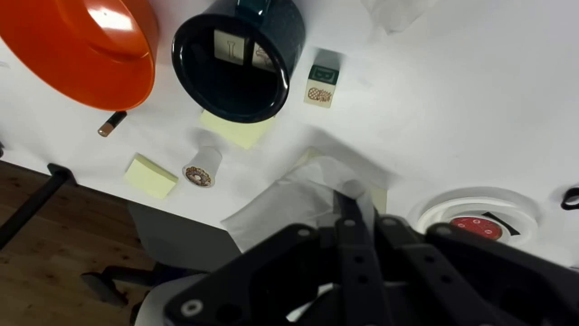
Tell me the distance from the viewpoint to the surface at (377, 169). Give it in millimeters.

448 mm

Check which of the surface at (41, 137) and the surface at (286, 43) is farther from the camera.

the surface at (41, 137)

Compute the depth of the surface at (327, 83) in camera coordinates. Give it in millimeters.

347 mm

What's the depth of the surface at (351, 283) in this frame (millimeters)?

87 mm

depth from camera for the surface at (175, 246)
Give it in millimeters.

1256 mm

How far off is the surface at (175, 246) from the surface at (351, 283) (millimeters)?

1285 mm

